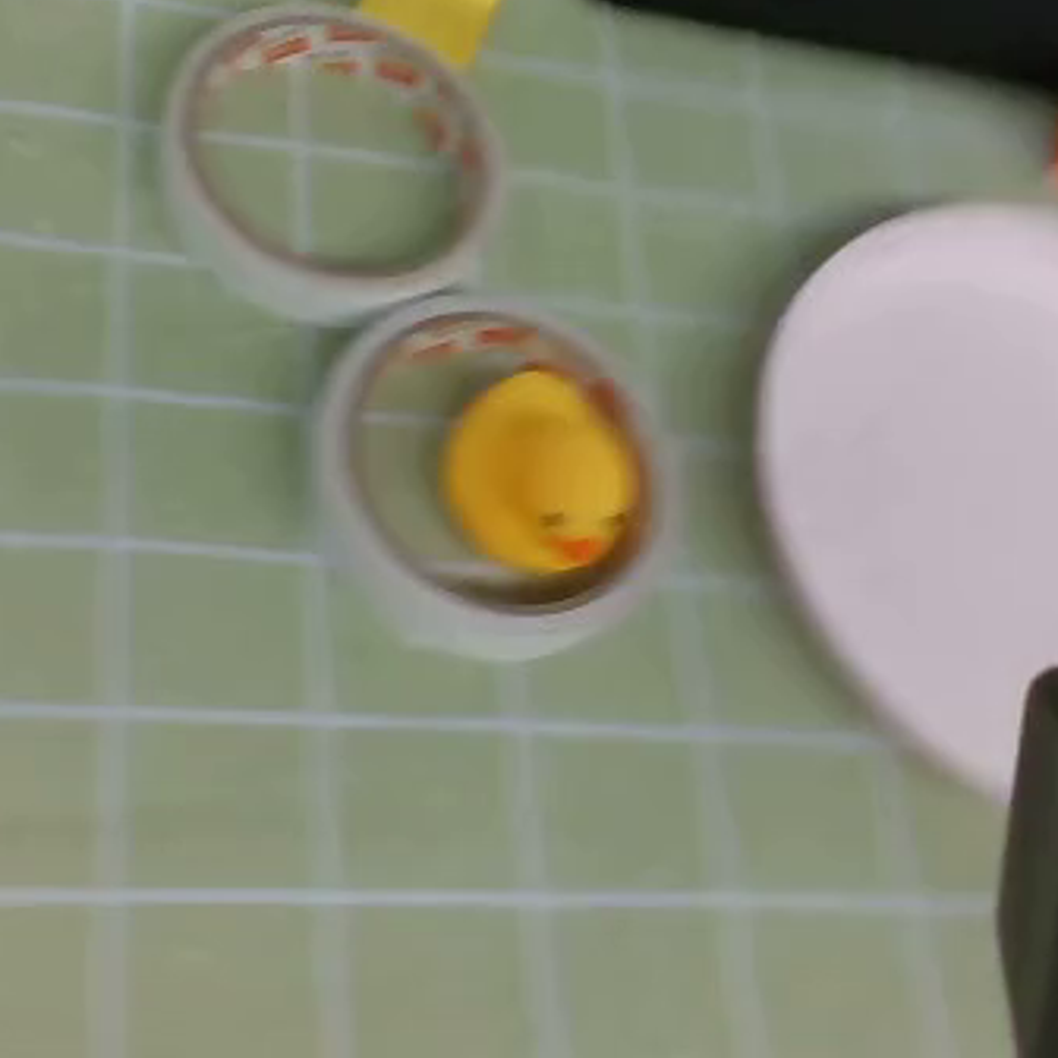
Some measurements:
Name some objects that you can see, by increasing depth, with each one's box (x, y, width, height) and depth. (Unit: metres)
- roll of tape: [312, 293, 365, 368]; 0.450 m
- yellow rubber duck: [444, 368, 195, 205]; 0.460 m
- roll of tape: [161, 6, 340, 315]; 0.532 m

